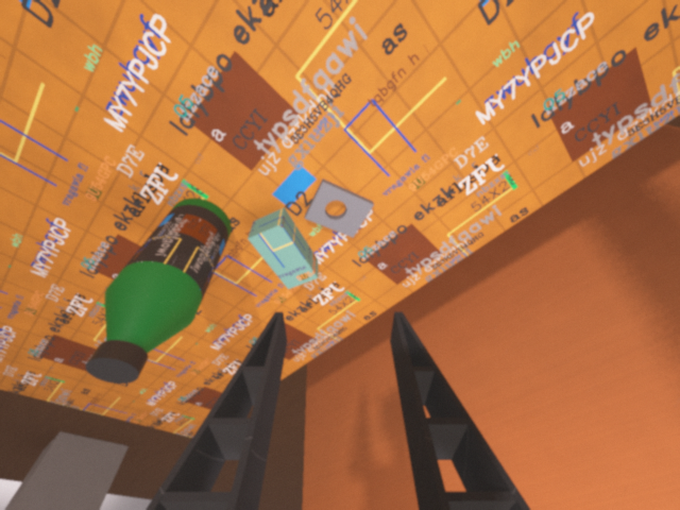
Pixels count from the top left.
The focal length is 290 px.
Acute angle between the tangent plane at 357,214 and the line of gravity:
90 deg
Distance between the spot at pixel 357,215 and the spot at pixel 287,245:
8.4 centimetres
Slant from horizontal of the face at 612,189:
90 deg
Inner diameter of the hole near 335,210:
2.4 centimetres
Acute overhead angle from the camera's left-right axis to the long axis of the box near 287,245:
66 deg
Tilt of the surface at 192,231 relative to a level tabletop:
90 deg
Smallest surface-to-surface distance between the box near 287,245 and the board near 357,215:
1.5 centimetres
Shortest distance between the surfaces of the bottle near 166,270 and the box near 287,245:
2.6 centimetres
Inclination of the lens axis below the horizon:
52 deg
